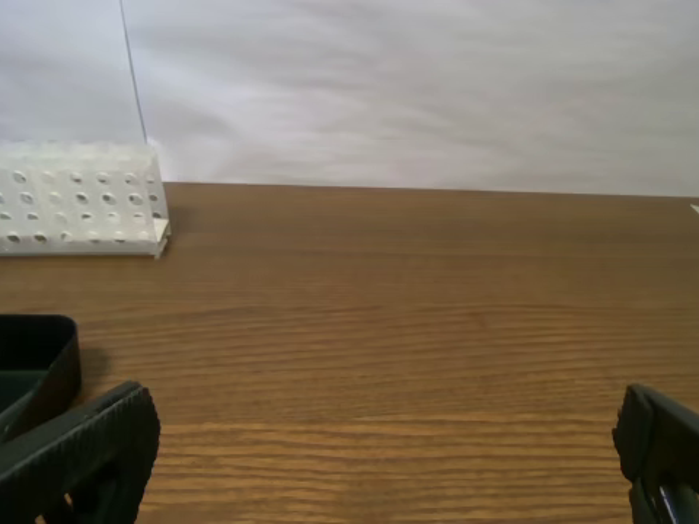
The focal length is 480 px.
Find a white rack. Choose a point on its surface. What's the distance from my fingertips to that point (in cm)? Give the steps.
Where the fingertips would meet: at (389, 408), depth ~ 9.8 cm
White rack: at (24, 197), depth ~ 40.7 cm
Forward = object depth - fingertip depth = 40.7 - 9.8 = 30.9 cm
Right of the fingertips ~ -31.4 cm
Down from the fingertips ~ -8.9 cm
Straight-line distance = sqrt(forward**2 + right**2 + down**2) = sqrt(30.9**2 + (-31.4)**2 + (-8.9)**2) = 44.9 cm
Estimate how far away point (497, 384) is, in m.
0.346
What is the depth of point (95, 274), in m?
0.423
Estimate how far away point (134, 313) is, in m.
0.381
